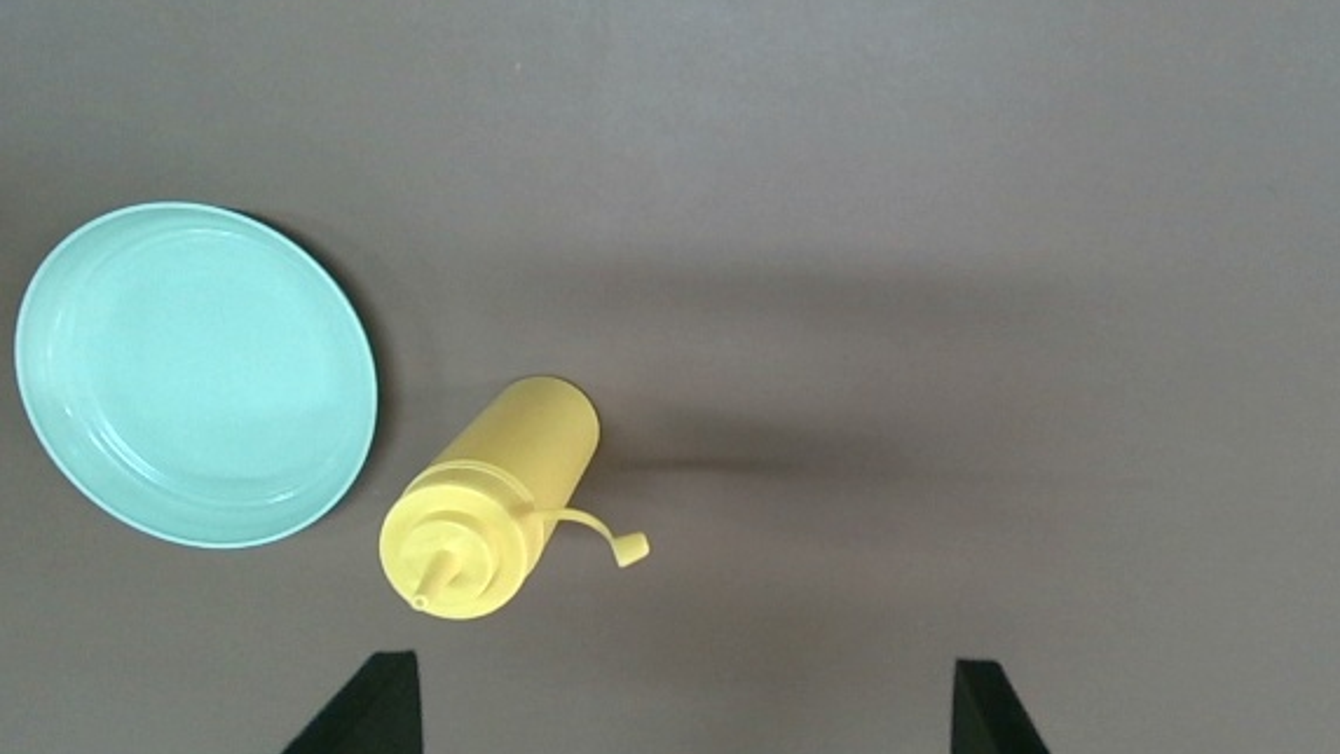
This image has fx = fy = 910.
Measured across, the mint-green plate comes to 19.5 centimetres.
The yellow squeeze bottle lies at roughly 35.9 centimetres from the camera.
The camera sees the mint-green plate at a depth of 51.7 centimetres.
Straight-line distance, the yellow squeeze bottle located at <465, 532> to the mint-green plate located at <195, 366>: 26.8 centimetres.
